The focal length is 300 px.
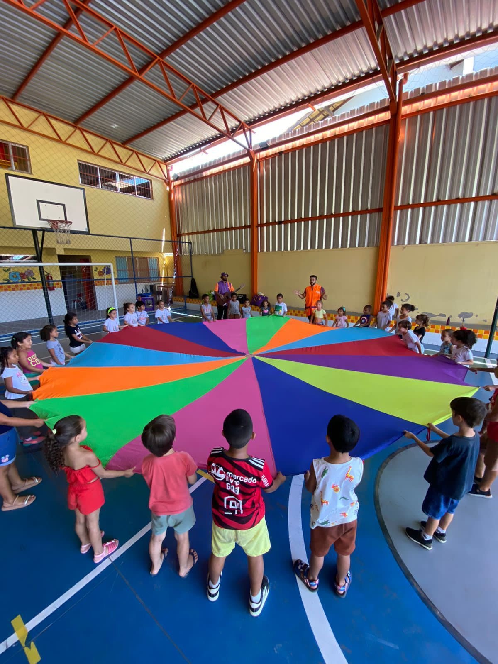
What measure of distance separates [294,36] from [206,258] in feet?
24.0

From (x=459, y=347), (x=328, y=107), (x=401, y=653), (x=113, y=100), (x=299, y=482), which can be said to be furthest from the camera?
(x=328, y=107)

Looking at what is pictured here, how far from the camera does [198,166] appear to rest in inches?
458

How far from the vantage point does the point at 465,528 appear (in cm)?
216

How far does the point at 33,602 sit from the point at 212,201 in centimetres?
1156

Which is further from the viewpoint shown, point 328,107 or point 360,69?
point 328,107

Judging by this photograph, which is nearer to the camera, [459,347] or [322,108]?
[459,347]

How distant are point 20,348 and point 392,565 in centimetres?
370

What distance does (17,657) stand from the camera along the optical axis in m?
1.48

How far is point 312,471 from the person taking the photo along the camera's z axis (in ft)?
5.22

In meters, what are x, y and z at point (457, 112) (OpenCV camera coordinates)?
(4.43, -4.66, 6.31)

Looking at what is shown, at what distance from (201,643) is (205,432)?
111cm

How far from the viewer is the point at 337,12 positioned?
521 cm

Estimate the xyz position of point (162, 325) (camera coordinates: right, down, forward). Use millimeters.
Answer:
(-1400, -105, 4832)

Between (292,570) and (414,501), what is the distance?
1195mm

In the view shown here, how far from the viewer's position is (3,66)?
683 centimetres

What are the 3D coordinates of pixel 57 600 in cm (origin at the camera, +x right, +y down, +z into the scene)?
(-111, 155, 171)

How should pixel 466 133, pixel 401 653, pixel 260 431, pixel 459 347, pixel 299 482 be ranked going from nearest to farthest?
pixel 401 653, pixel 260 431, pixel 299 482, pixel 459 347, pixel 466 133

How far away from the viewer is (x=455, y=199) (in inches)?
259

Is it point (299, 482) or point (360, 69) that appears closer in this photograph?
point (299, 482)

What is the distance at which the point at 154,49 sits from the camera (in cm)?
623

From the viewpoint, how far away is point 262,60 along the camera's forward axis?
643 cm

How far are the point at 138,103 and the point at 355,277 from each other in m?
7.69
